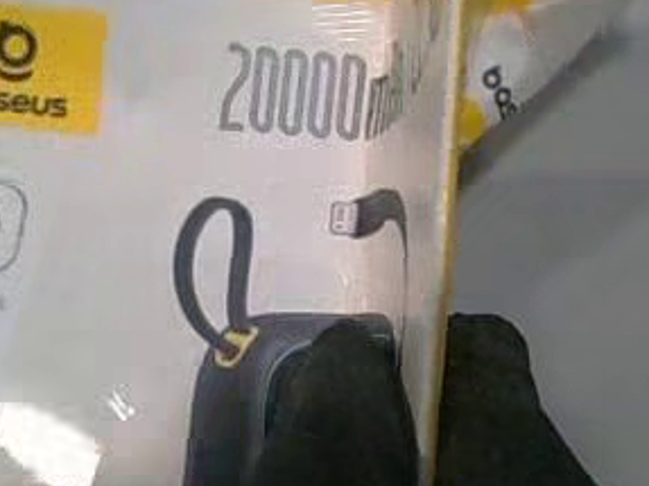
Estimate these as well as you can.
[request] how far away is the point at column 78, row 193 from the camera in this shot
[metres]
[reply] 0.120m, roughly.
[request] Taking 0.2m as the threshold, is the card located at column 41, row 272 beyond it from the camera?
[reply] No.
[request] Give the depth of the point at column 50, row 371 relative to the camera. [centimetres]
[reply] Looks like 11.5cm.
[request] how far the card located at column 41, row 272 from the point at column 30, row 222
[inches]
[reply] 0.3in
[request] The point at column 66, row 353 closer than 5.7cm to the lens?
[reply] No.
